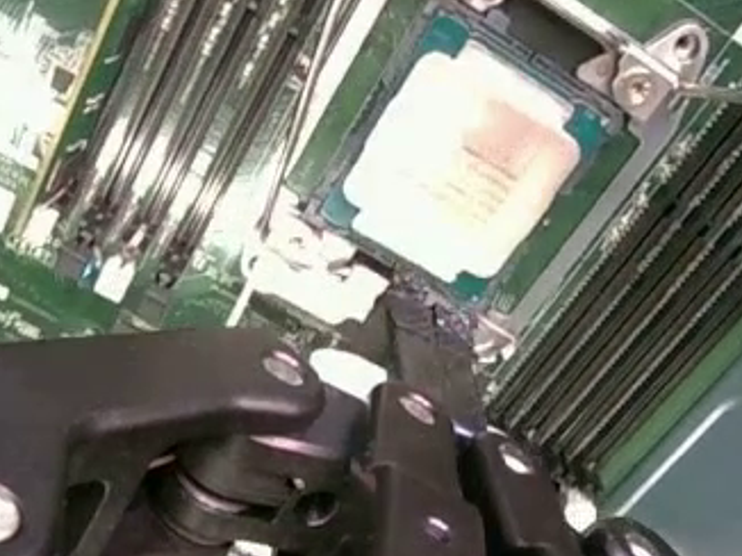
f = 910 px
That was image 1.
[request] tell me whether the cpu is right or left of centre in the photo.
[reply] right
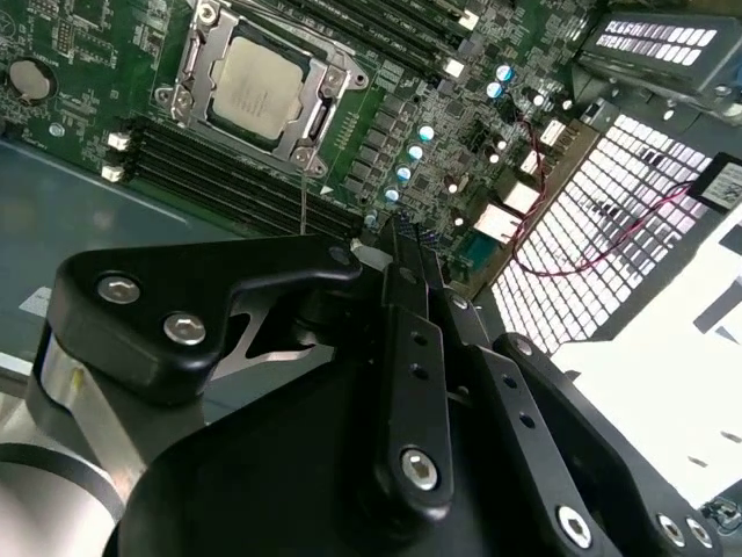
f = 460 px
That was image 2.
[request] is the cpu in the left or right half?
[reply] left
